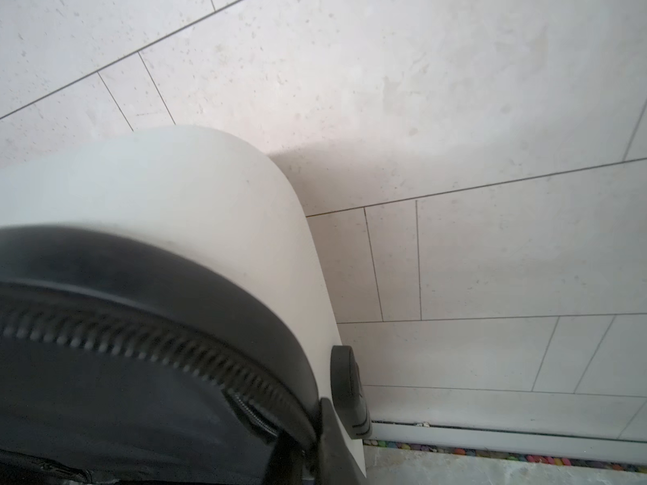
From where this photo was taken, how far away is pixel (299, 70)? Close to 6.8 inches.
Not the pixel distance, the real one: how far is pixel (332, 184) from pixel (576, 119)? Best guess: 5.6 inches.
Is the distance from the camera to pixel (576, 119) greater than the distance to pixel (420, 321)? No
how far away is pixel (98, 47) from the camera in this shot The depth is 7.2 inches.
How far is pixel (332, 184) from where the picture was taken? I'd estimate 8.2 inches.
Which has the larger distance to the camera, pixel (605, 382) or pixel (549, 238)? Probably pixel (605, 382).
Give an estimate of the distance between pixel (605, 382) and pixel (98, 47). Estimated: 20.9 inches.
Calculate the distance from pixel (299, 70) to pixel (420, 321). I'd say 9.1 inches.
